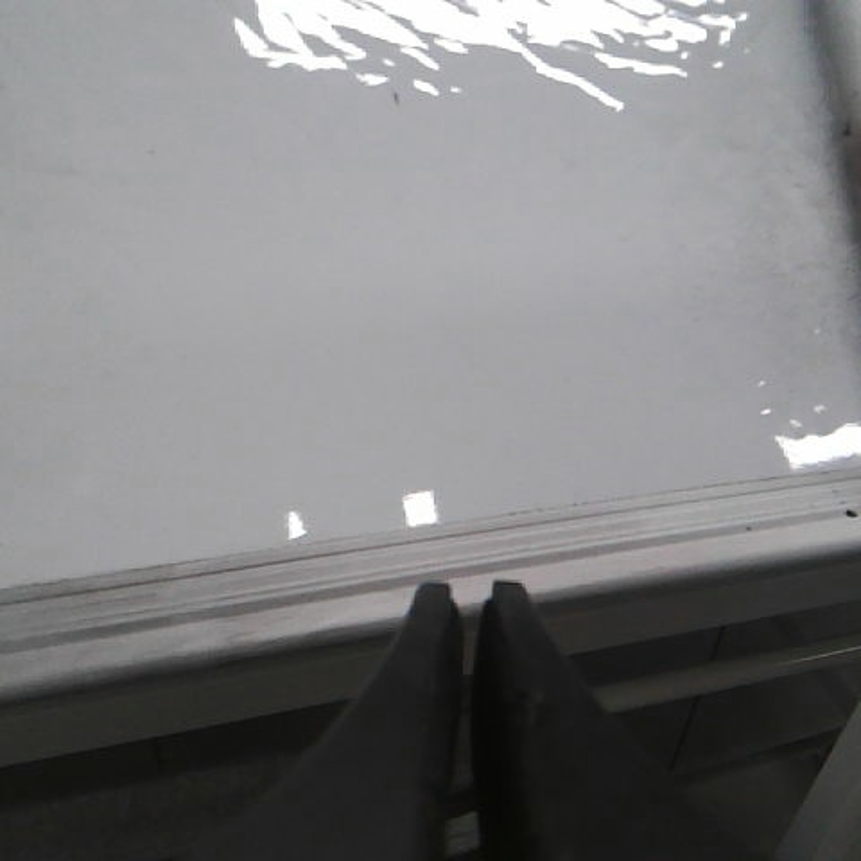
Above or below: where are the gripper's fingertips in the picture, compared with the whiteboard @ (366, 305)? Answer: below
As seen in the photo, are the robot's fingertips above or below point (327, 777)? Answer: above
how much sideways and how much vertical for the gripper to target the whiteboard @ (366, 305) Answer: left by 21 mm; up by 26 mm
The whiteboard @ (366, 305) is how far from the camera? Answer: 180 mm
